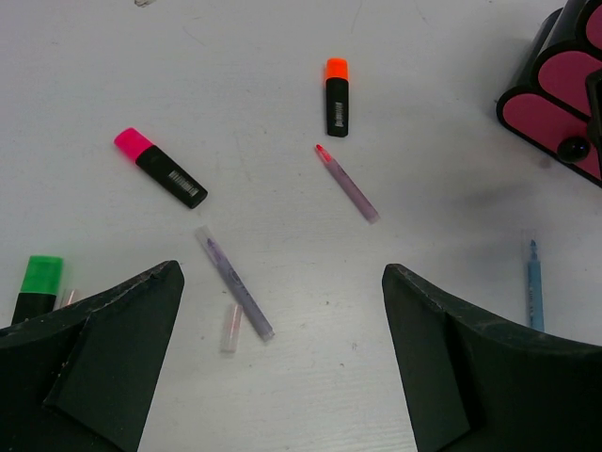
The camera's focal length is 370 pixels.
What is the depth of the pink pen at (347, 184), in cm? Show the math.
True span ≈ 10.4 cm
Edges: (316, 145), (375, 220)
Span in the image = sqrt((375 - 316)^2 + (220 - 145)^2) = 95 px
Depth = focal length * true span / span in the image = 370 * 10.4 / 95 = 40.5 cm
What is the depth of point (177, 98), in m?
0.407
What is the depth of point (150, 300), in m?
0.121
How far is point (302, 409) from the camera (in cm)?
30.5
